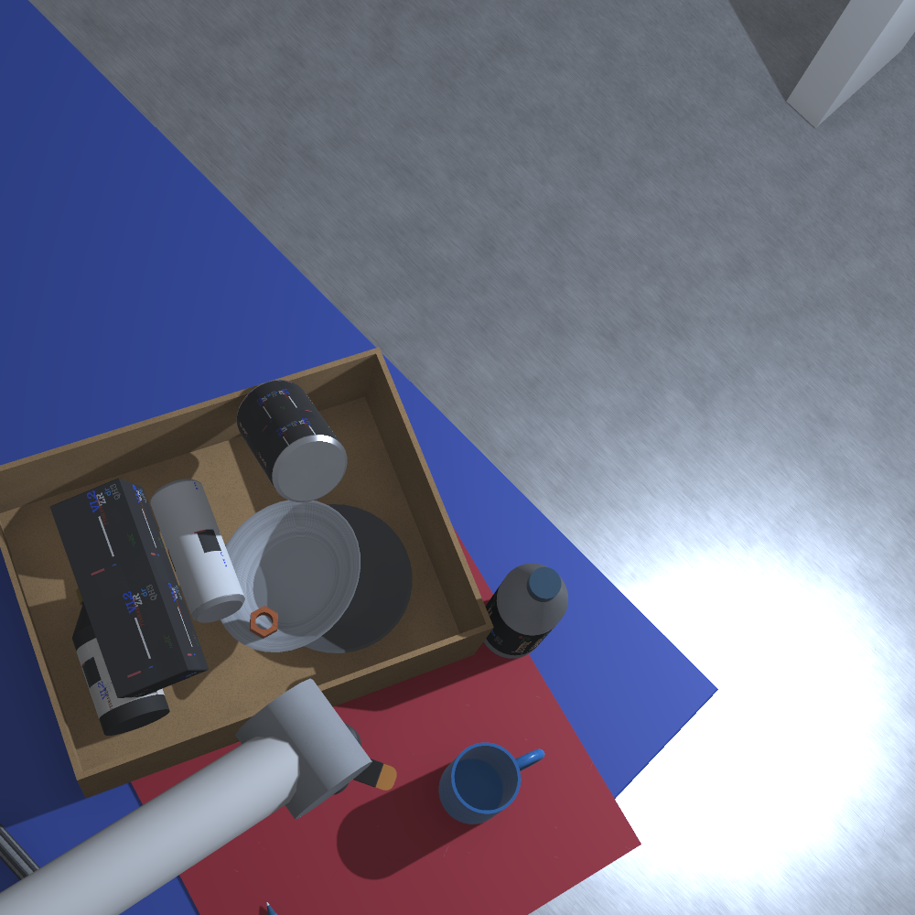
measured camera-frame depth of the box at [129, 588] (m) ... 1.45
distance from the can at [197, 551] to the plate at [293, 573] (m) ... 0.10
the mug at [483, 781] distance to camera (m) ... 1.59
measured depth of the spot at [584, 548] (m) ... 2.47
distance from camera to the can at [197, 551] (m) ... 1.54
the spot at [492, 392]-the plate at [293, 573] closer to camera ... plate at [293, 573]
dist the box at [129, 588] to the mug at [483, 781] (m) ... 0.40
